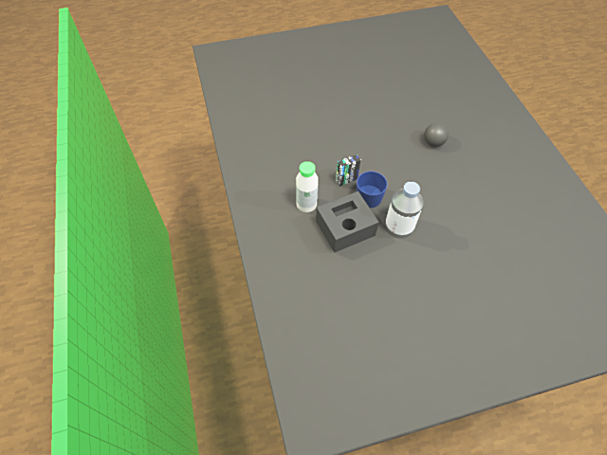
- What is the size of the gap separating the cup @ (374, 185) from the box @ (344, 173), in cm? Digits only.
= 2
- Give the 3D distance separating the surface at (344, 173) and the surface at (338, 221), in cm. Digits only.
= 14
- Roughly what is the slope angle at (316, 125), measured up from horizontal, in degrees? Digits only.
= 0
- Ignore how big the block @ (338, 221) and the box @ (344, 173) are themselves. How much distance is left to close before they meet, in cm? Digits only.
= 6
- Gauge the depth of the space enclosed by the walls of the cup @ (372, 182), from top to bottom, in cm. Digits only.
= 4
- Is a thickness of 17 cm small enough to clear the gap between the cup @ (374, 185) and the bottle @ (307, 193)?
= no
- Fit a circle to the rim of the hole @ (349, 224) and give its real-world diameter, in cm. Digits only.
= 3
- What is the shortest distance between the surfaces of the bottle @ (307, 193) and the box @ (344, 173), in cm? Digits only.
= 7
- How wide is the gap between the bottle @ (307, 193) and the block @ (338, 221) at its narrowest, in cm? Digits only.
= 3
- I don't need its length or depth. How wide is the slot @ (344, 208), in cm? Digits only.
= 2
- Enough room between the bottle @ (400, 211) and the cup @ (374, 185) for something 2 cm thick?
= yes
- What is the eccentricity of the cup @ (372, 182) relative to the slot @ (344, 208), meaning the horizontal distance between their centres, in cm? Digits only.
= 9
